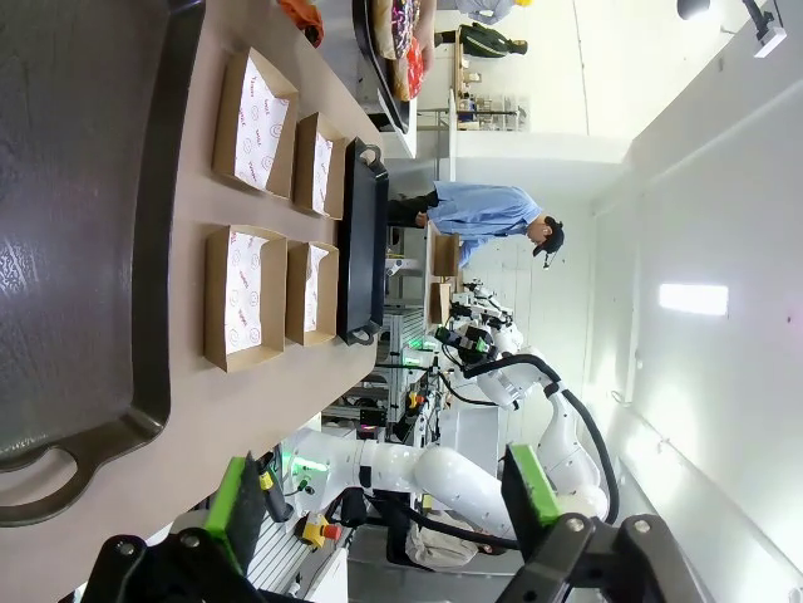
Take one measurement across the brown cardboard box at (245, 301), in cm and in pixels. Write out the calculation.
True span ≈ 15.6 cm
Edge pixels: (244, 367), (247, 227)
Span in pixels = √((247 - 244)² + (367 - 227)²) = 140 px
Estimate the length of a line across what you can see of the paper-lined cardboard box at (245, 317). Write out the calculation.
True span ≈ 15.6 cm
Edge pixels: (244, 367), (247, 227)
Span in pixels = √((247 - 244)² + (367 - 227)²) = 140 px
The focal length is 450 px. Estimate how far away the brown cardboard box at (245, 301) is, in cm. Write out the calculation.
Depth = focal length · true span / span in pixels = 450 · 15.6 / 140 = 50.1 cm
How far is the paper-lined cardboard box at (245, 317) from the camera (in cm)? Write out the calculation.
Depth = focal length · true span / span in pixels = 450 · 15.6 / 140 = 50.1 cm
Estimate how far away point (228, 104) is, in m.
0.410
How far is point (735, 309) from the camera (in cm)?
228.2
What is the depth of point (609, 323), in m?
4.523
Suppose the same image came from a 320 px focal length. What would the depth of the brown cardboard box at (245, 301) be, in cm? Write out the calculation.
Depth = focal length · true span / span in pixels = 320 · 15.6 / 140 = 35.7 cm
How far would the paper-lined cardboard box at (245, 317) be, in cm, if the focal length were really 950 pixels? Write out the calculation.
Depth = focal length · true span / span in pixels = 950 · 15.6 / 140 = 105.9 cm
